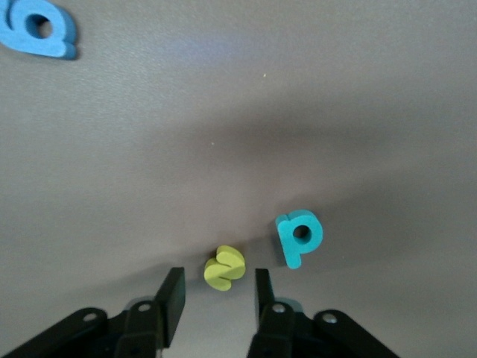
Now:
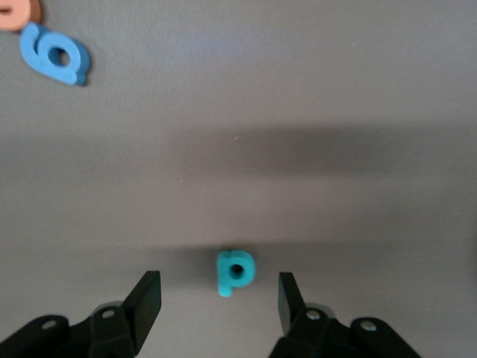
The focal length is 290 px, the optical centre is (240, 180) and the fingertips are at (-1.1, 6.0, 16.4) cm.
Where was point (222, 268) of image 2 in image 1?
[285, 234]
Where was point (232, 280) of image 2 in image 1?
[300, 246]
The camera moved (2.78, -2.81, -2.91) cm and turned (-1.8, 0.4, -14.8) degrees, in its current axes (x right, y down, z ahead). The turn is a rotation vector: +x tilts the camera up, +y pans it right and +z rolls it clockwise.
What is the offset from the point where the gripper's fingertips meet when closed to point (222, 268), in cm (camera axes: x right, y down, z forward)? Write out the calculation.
Same point in image 1: (285, 234)
Lens distortion: small
Without the rotation = (285, 234) rotated by (1.8, -0.4, 14.8) degrees = (269, 234)
Parallax in x = 269 - 222 = 47 px
Pixels from centre = 269 - 240 = 29 px
Depth = (focal length · move right - pixels from centre · move ahead) / parallax = (290 · 2.78 - 29 · (-2.91)) / 47 = (806.2 - (-84.39)) / 47 = 890.59 / 47 = 18.9 cm
Right of the camera = (x - centre x) · depth / focal length = (222 - 240) · 18.9 / 290 = -1.2 cm
Down from the camera = (y - centre y) · depth / focal length = (268 - 180) · 18.9 / 290 = 5.7 cm
Offset = (right, down, depth) - fingertips = (-1.2, 5.7, 18.9) - (-1.1, 6.0, 16.4) = (-0.1, -0.3, 2.5) cm
If I closed now, would that point be between the fingertips? no
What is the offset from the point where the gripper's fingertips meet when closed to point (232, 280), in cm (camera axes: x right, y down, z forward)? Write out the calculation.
Same point in image 1: (300, 246)
Lens distortion: small
Without the rotation = (300, 246) rotated by (1.8, -0.4, 14.8) degrees = (280, 249)
Parallax in x = 280 - 232 = 48 px
Pixels from centre = 280 - 240 = 40 px
Depth = (focal length · move right - pixels from centre · move ahead) / parallax = (290 · 2.78 - 40 · (-2.91)) / 48 = (806.2 - (-116.4)) / 48 = 922.6 / 48 = 19.2 cm
Right of the camera = (x - centre x) · depth / focal length = (232 - 240) · 19.2 / 290 = -0.5 cm
Down from the camera = (y - centre y) · depth / focal length = (280 - 180) · 19.2 / 290 = 6.6 cm
Offset = (right, down, depth) - fingertips = (-0.5, 6.6, 19.2) - (-1.1, 6.0, 16.4) = (0.6, 0.6, 2.8) cm
If I closed now, would that point be between the fingertips? no
